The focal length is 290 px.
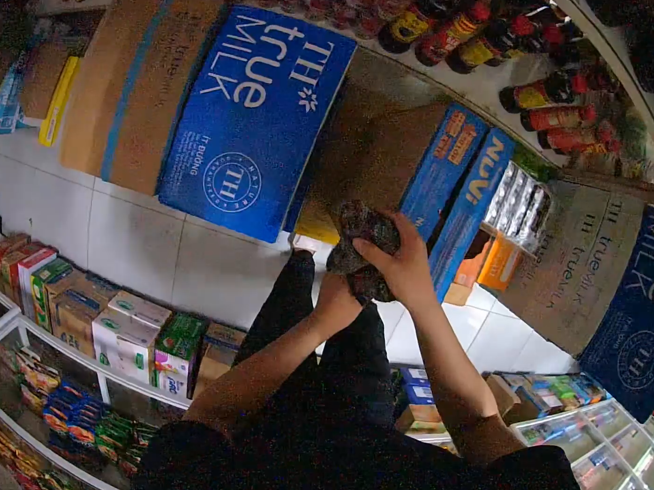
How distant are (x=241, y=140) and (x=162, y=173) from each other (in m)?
0.166

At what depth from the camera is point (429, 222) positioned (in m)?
0.355

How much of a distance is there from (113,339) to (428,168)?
1.100 meters

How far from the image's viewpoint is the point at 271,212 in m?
0.524

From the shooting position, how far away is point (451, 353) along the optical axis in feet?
0.978

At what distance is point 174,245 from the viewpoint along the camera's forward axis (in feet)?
3.540

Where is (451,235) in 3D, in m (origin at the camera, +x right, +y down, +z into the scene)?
(0.169, -0.012, 0.365)

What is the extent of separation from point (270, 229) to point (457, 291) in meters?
0.484

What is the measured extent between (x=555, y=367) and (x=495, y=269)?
152.7cm

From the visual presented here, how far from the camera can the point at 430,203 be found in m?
0.348

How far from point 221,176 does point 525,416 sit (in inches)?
68.11

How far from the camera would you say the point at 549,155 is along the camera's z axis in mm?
564

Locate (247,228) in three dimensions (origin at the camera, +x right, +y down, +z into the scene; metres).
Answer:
(-0.151, -0.031, 0.535)

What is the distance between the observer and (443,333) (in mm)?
302

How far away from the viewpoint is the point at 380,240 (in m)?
0.306

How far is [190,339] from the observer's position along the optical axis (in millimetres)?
934

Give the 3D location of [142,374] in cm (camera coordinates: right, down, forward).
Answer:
(-68.2, 47.8, 82.5)
